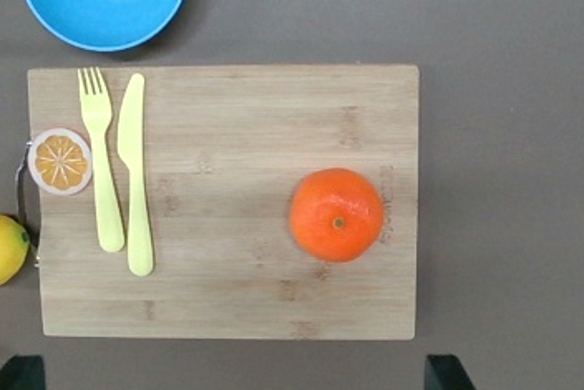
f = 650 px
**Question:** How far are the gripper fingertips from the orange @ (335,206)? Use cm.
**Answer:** 33.0

